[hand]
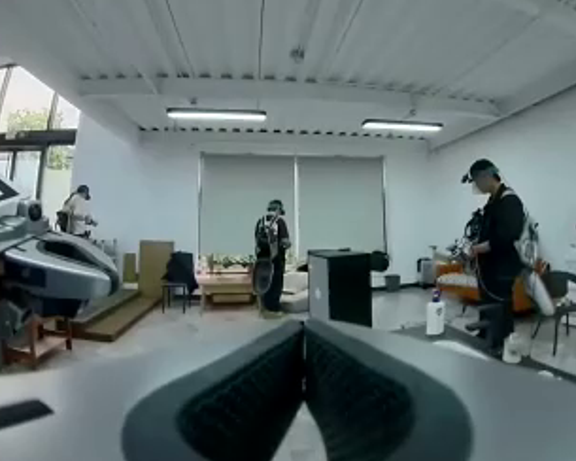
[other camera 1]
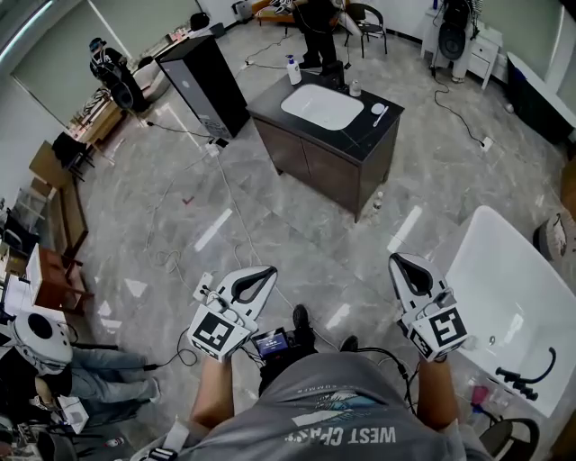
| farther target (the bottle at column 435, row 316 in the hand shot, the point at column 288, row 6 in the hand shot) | the point at column 288, row 6 in the hand shot |
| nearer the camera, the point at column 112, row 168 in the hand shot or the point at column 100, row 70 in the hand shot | the point at column 100, row 70 in the hand shot |
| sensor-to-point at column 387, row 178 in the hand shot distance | 5.02 m |
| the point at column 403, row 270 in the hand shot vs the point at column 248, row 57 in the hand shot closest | the point at column 248, row 57 in the hand shot |
